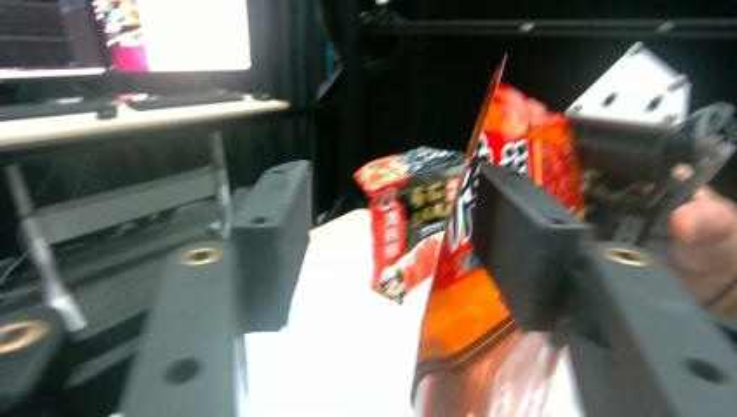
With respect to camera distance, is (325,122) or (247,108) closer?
(247,108)

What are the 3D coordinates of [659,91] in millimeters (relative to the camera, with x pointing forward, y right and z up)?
(213, 166, 67)

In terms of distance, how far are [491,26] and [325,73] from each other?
183.9cm

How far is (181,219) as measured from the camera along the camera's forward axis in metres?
2.181

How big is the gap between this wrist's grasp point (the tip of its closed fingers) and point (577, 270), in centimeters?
5.2

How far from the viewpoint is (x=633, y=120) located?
0.204 meters

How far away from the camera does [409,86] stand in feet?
4.820

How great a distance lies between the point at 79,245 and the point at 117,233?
6.92 inches

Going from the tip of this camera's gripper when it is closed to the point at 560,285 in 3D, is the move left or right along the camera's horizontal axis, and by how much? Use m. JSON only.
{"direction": "right", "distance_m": 0.037}

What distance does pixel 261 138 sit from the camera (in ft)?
8.418

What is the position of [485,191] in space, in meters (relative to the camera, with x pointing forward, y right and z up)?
(0.105, 0.033, 0.005)

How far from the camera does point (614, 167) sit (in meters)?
0.225

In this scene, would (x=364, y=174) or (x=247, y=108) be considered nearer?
(x=364, y=174)

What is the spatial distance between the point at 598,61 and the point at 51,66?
182.9cm

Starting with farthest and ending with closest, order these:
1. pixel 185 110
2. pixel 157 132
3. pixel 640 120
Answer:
pixel 185 110, pixel 157 132, pixel 640 120

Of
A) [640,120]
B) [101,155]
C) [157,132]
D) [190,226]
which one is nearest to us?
[640,120]

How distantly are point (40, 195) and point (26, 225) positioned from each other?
37.9 cm

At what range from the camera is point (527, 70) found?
1156 mm

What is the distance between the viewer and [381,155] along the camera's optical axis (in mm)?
1650

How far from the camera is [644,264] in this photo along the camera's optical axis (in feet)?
0.234

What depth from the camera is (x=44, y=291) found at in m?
1.459

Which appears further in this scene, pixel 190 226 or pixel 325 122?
pixel 190 226

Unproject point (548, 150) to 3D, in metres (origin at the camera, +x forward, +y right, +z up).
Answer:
(0.176, 0.084, 0.028)

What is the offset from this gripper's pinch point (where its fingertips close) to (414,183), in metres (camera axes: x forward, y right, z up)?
(0.323, 0.048, 0.025)

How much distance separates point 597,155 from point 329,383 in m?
0.322

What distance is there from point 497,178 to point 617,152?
16.2cm

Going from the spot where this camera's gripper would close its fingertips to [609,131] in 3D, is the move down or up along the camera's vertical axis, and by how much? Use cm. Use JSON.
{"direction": "up", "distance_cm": 4.0}
